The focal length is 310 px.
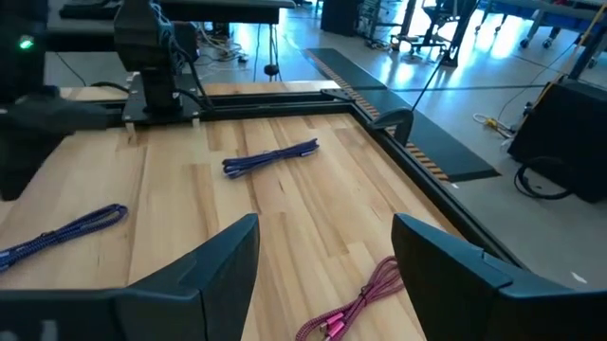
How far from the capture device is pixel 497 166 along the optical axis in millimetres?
2090

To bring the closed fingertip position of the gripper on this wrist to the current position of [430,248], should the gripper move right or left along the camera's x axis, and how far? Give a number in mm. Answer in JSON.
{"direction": "right", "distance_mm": 24}

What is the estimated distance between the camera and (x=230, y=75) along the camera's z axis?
290.8 cm

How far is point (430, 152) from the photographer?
7.088 feet

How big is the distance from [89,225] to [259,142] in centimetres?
26.9

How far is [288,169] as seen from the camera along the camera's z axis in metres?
0.466

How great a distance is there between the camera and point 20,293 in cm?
3.4

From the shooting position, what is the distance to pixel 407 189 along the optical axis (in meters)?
0.453

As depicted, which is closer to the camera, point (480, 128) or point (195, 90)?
point (195, 90)

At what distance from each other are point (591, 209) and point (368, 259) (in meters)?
2.199

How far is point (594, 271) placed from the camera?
1.415 meters

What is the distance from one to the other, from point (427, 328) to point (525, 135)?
251.2cm

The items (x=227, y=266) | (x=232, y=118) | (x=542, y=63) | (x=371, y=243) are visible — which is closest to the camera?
(x=227, y=266)

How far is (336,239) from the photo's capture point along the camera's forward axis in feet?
1.194

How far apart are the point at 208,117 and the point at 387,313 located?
43.4 centimetres

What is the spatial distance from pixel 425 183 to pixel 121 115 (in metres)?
0.504

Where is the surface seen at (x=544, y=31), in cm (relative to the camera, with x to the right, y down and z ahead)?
(390.0, -224.9, 482.6)

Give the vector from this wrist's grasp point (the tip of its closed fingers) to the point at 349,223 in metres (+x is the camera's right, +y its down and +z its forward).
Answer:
(0.051, 0.046, 0.279)

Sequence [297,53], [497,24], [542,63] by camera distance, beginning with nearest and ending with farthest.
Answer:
[297,53] → [542,63] → [497,24]

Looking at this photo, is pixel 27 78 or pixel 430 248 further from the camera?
pixel 27 78

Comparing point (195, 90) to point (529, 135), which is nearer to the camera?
point (195, 90)

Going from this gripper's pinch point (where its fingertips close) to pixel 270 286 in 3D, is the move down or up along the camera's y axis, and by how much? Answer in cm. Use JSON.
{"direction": "down", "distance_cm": 9.6}

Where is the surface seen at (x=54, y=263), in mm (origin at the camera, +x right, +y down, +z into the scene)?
(-246, 92, 302)

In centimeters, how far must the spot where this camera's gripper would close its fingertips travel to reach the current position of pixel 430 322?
4.3

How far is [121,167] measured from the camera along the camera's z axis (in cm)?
43.3

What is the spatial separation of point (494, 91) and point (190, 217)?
3.820 metres

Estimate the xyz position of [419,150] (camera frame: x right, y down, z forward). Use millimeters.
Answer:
(845, -158, 2168)
